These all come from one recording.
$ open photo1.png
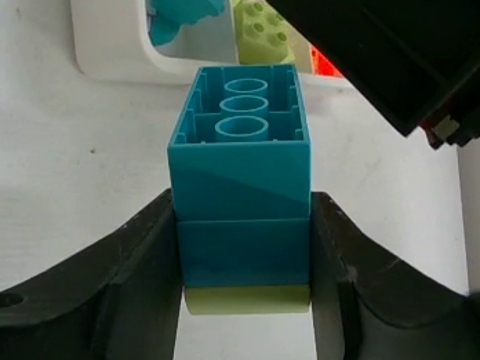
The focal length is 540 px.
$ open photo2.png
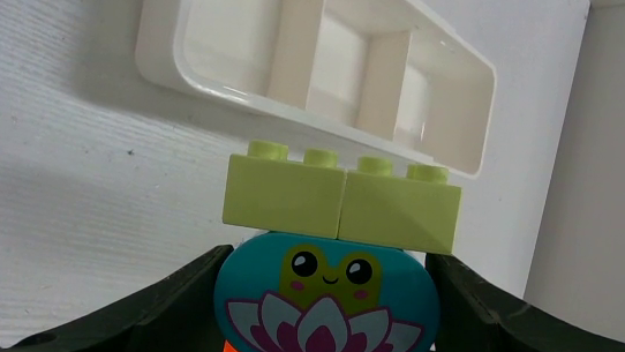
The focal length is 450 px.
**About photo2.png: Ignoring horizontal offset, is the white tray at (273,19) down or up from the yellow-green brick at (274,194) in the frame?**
up

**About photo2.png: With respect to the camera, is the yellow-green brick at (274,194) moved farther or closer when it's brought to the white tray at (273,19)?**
farther

